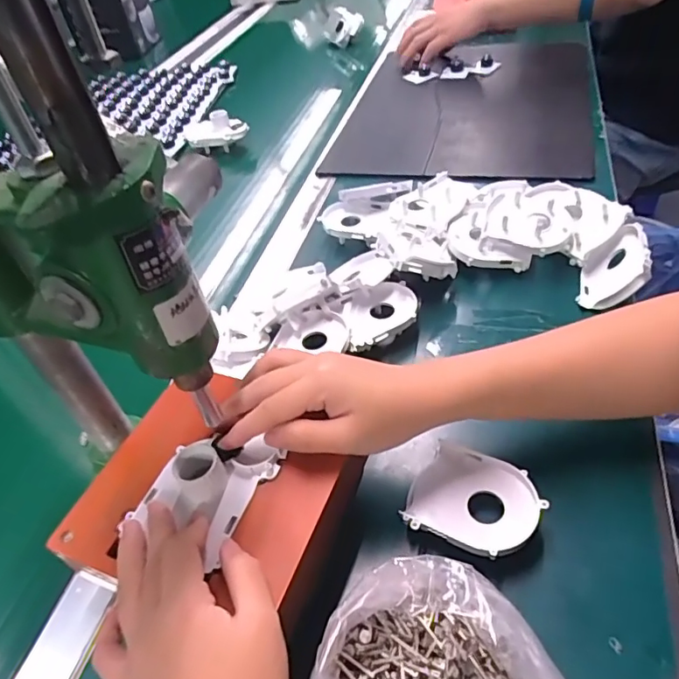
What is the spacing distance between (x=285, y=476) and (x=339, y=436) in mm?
45

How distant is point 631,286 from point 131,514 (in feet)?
1.40

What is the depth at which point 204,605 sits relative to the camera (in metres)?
0.25

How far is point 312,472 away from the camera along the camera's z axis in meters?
0.33

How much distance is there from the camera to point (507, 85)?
36.10 inches

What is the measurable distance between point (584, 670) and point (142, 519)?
0.27 m

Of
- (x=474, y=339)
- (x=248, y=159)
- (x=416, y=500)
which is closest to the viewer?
(x=416, y=500)

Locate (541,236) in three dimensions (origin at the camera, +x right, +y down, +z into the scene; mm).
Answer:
(193, -98, 510)

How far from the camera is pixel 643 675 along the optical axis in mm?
293

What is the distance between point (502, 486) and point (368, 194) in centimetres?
37.3

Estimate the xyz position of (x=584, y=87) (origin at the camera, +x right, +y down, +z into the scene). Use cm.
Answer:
(40.3, -41.3, 87.5)

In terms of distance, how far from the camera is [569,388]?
0.35 meters

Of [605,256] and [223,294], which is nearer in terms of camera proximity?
[605,256]

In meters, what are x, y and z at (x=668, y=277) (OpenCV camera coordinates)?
(0.509, -0.095, 0.824)

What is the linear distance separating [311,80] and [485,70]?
40.2 cm

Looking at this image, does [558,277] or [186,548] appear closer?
[186,548]

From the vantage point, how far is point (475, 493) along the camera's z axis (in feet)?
1.19

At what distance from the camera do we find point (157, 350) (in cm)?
25.2

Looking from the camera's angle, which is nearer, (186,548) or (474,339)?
(186,548)

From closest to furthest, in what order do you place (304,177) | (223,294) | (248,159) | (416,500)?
(416,500) → (223,294) → (304,177) → (248,159)

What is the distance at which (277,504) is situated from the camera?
12.70 inches

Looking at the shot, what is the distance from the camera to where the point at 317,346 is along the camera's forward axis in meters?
0.47

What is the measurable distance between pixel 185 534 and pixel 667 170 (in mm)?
1144
